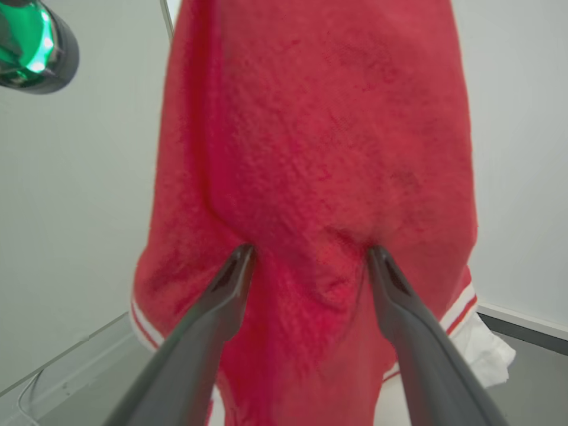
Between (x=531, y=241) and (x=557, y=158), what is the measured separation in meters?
0.165

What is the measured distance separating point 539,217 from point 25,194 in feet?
2.946

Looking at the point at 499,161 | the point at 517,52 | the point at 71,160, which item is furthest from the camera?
the point at 71,160

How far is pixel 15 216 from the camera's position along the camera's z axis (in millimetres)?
506

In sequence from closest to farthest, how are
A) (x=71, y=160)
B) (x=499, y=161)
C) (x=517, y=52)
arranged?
(x=517, y=52)
(x=499, y=161)
(x=71, y=160)

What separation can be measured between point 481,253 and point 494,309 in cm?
14.8

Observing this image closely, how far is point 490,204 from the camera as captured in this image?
0.529 meters

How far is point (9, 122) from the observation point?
48.0cm

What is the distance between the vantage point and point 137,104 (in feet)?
2.108

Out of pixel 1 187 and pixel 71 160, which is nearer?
pixel 1 187

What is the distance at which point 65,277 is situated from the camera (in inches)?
23.67

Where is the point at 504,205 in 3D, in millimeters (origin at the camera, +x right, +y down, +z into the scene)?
(423, -16, 511)

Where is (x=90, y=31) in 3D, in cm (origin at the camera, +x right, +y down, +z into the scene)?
(-34.1, -32.0, 55.4)

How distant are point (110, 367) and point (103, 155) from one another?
459 mm

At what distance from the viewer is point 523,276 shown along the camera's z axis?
1.752ft

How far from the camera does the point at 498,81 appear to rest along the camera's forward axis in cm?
44.9

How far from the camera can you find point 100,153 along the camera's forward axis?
0.600 metres

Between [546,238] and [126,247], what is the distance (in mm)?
870

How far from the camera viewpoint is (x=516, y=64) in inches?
16.67

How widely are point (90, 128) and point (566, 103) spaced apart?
2.649 feet

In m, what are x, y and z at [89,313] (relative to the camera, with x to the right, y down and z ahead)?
(-0.422, 0.219, 0.650)

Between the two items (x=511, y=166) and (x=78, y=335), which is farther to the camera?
(x=78, y=335)

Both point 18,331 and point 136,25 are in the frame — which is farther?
point 136,25
